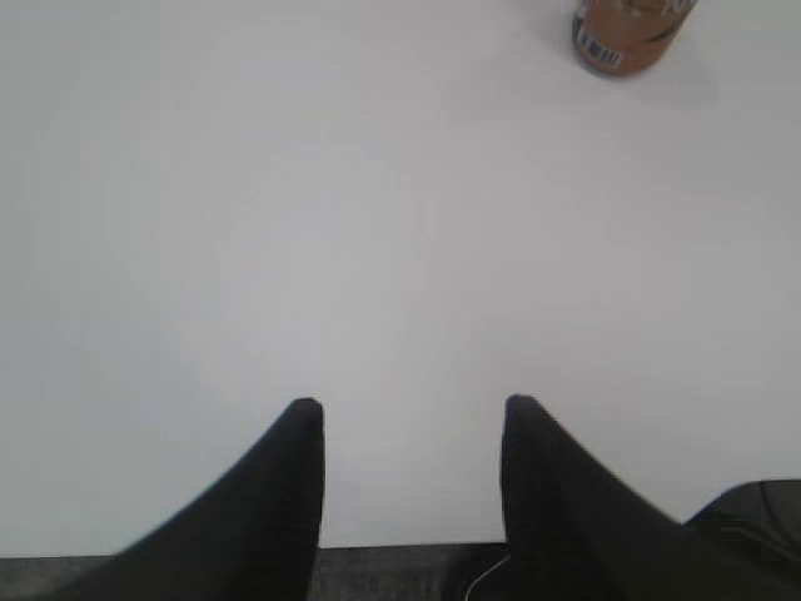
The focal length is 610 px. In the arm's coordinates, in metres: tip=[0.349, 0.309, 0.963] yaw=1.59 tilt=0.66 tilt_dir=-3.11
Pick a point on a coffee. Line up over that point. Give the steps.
Coffee: pixel (622, 35)
Where the gripper would land: (411, 456)
Offset right in the picture ≈ 0.110 m
Offset up in the picture ≈ 0.212 m
Picture right, in the arm's axes = (cos(yaw), sin(yaw)) = (cos(1.59), sin(1.59)) = (-0.019, 1.000)
Picture up, in the arm's axes = (-sin(yaw), cos(yaw)) = (-1.000, -0.019)
Move = offset right × picture right + offset up × picture up = 0.110 × (-0.019, 1.000) + 0.212 × (-1.000, -0.019) = (-0.214, 0.106) m
New position = tip + move = (0.349, 0.309) + (-0.214, 0.106) = (0.135, 0.415) m
Distance to move = √((-0.214)² + 0.106²) = 0.239 m
Already lined up (within 0.02 m)? 0.239 ≥ 0.02, so no
